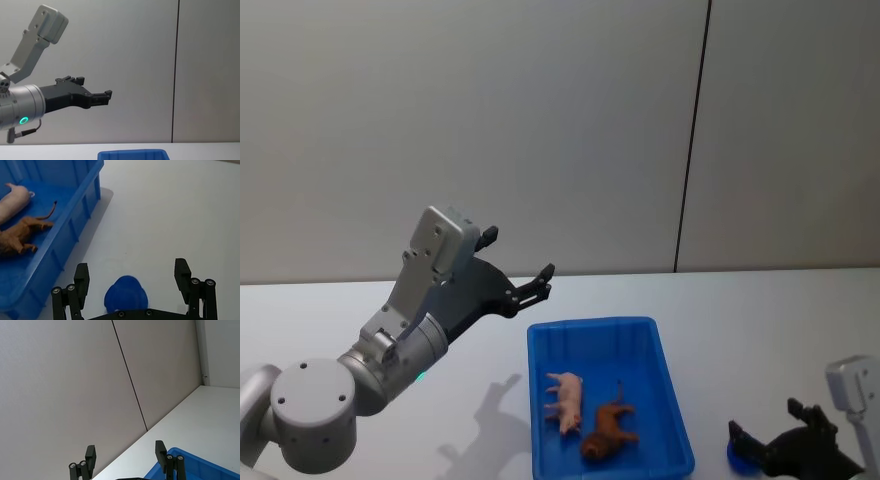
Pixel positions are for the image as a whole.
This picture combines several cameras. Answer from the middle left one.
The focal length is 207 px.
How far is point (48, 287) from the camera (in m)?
0.23
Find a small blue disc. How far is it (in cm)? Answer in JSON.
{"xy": [126, 295], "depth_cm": 20.5}
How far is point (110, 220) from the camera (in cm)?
32.4
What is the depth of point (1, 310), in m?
0.17
